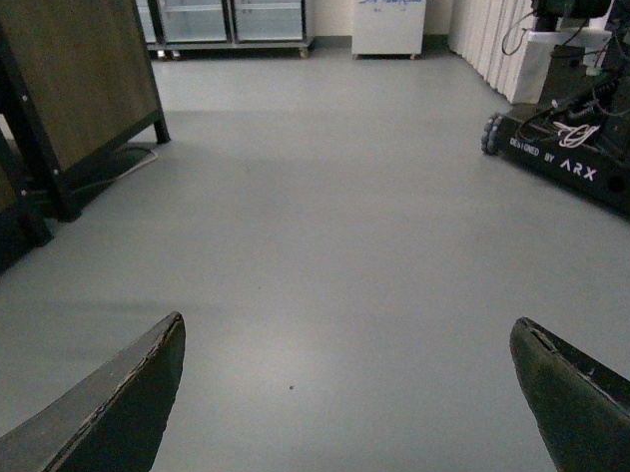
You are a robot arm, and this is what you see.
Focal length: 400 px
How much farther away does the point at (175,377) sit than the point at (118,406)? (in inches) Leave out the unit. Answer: 0.9
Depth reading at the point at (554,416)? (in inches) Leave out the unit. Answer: 3.3
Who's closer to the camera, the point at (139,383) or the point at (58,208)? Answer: point at (139,383)
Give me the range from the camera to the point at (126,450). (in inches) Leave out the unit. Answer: 2.9
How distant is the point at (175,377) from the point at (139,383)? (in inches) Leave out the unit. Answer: 0.7
